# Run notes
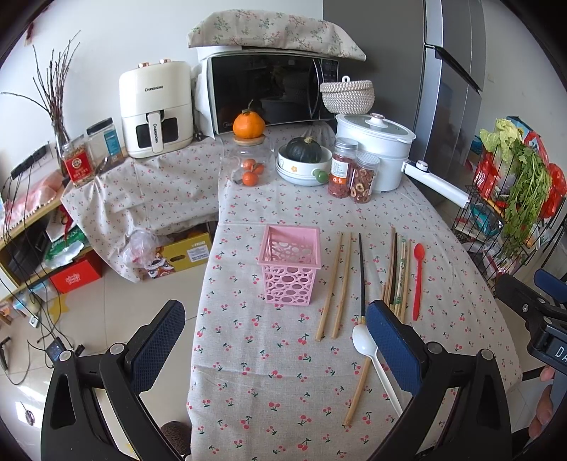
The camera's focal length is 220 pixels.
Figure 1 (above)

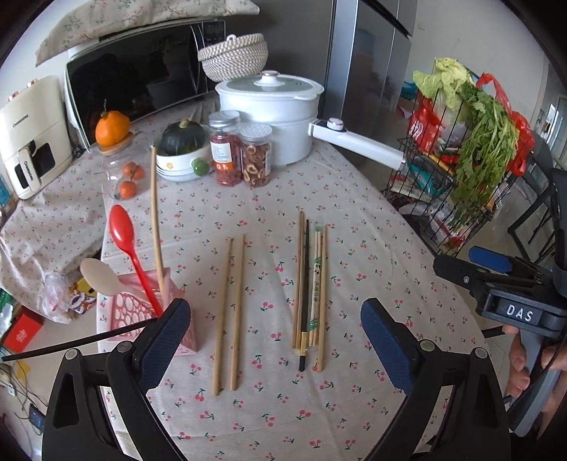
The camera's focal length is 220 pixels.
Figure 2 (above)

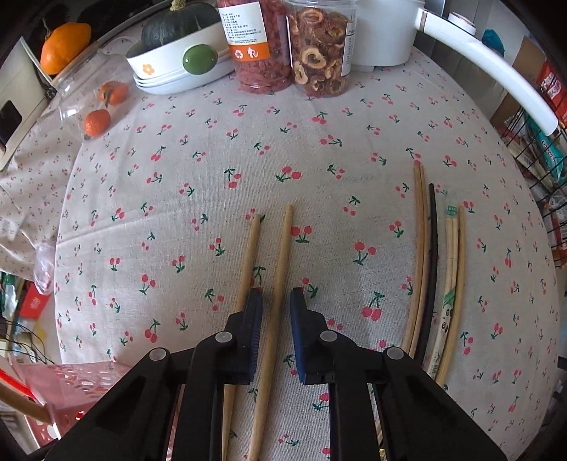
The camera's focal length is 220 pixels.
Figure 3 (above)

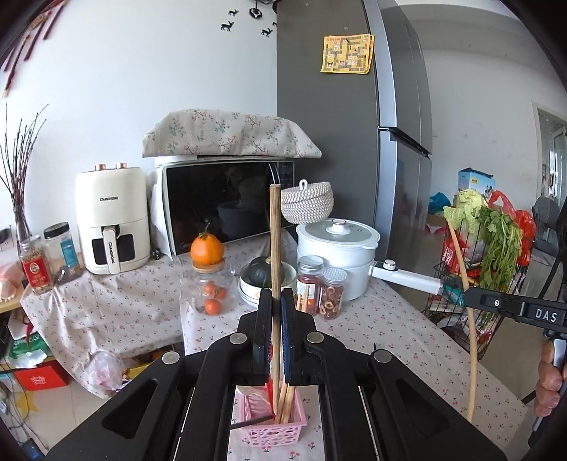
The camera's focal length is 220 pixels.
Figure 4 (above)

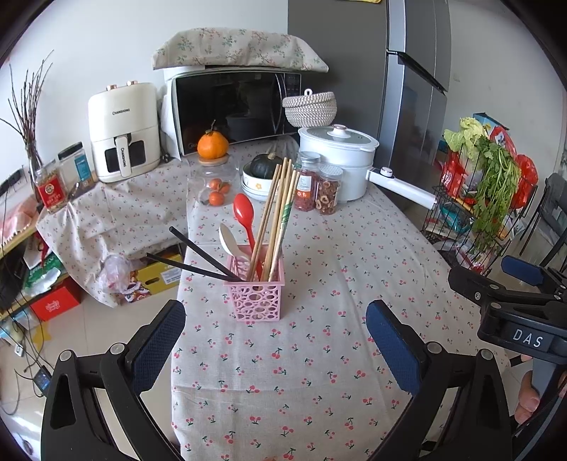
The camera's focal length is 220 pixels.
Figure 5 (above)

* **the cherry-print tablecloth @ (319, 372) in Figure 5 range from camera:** 10.4 inches.
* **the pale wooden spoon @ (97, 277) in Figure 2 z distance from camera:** 6.3 inches.
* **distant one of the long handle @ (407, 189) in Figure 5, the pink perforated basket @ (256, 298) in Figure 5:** The long handle.
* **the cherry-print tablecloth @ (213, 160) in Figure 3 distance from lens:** 6.4 inches.
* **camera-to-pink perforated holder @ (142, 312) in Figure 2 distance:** 9.1 inches.
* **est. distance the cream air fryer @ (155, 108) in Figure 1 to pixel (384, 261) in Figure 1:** 27.5 inches.
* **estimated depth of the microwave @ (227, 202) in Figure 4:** 24.9 inches.
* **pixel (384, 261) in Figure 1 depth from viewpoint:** 15.4 inches.
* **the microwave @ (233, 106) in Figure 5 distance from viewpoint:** 22.8 inches.
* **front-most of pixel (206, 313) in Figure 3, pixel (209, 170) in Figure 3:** Pixel (206, 313) in Figure 3.
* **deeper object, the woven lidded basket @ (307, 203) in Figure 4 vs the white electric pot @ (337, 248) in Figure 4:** The woven lidded basket.
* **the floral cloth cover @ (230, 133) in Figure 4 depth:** 21.5 inches.
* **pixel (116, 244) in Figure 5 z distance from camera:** 21.9 inches.
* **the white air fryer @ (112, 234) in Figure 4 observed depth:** 16.6 inches.
